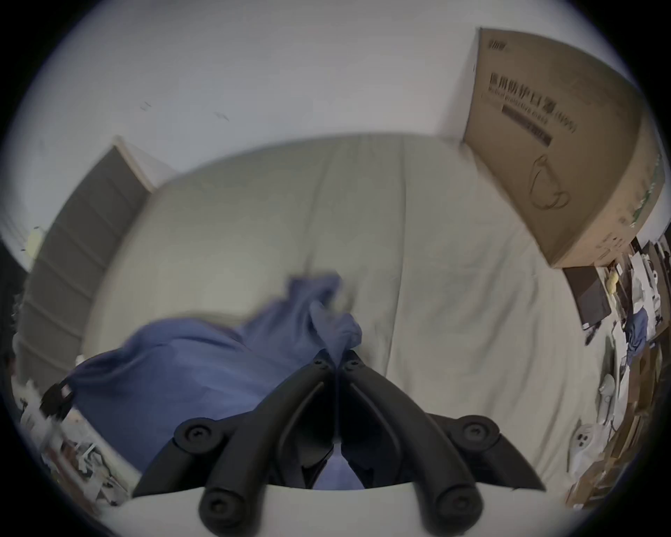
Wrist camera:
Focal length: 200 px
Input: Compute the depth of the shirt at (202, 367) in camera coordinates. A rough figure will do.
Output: 23 centimeters or so.
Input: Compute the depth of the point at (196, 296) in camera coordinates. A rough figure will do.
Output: 33 centimeters or so.
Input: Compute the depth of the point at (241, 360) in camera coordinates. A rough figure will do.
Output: 23 centimeters or so.
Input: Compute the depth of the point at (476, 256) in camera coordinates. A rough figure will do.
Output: 31 centimeters or so.
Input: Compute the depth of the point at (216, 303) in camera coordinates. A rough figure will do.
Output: 32 centimeters or so.
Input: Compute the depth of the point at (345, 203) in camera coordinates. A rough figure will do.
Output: 40 centimeters or so.
